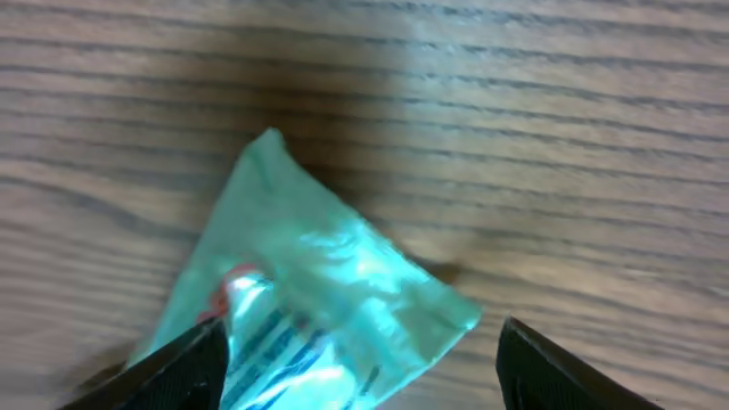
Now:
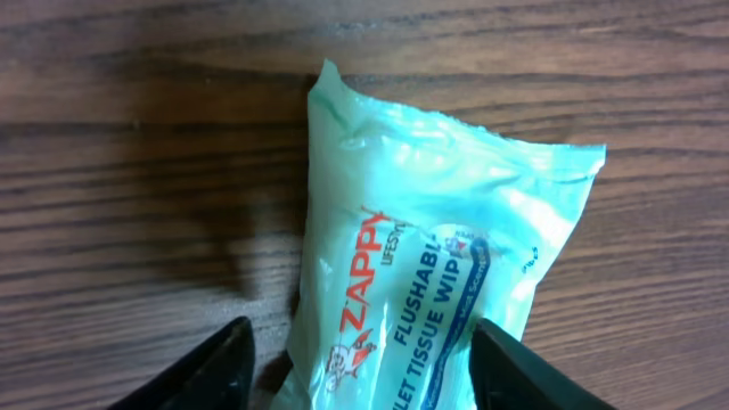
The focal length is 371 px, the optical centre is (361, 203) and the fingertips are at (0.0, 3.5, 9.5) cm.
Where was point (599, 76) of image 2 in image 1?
[635, 308]
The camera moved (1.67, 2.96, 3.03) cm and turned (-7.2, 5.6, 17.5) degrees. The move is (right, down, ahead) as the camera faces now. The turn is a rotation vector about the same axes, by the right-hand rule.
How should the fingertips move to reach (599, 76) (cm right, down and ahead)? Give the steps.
In image 1: (635, 308)
Lens distortion: small
With the camera's turn undone = (635, 308) rotated by (7.2, -5.6, -17.5) degrees = (590, 180)
Shift in y = 180 - 76 = 104 px
Pixels from centre = 180 - 203 = -23 px
Depth = (focal length * move down - pixels from centre * move ahead) / shift = (371 * 2.96 - (-23) * 3.03) / 104 = (1098.16 - (-69.69)) / 104 = 1167.85 / 104 = 11.2 cm
Right of the camera = (x - centre x) * depth / focal length = (599 - 361) * 11.2 / 371 = 7.2 cm
Down from the camera = (y - centre y) * depth / focal length = (76 - 203) * 11.2 / 371 = -3.8 cm
From the fingertips = (right, down, depth) - fingertips = (7.2, -3.8, 11.2) - (0.0, 3.5, 9.5) = (7.2, -7.3, 1.7) cm
Would the fingertips close on that exact spot? no
